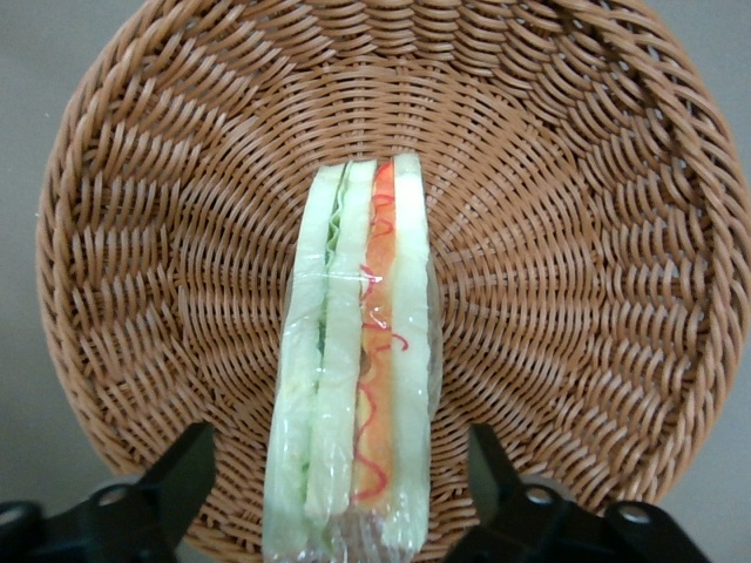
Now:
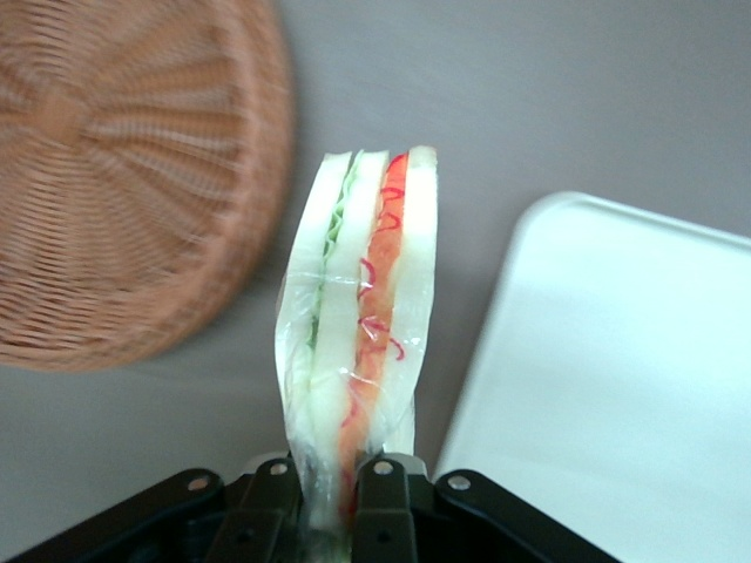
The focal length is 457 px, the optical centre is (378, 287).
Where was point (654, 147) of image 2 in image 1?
out of view
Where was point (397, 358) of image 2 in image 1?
moved
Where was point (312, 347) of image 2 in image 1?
moved
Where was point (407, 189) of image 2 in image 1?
moved
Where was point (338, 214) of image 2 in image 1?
moved
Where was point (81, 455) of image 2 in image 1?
out of view
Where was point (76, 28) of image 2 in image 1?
[434, 196]
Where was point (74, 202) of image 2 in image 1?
hidden
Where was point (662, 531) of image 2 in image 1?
out of view
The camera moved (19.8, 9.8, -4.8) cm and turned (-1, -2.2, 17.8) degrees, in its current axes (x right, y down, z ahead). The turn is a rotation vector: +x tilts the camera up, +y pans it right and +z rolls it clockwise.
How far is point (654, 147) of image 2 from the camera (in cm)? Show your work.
In image 1: out of view, so can't triangulate
Estimated depth ≈ 27.9 cm
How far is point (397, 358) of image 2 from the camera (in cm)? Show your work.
In image 1: it moved, so can't triangulate
Estimated depth ≈ 13.1 cm
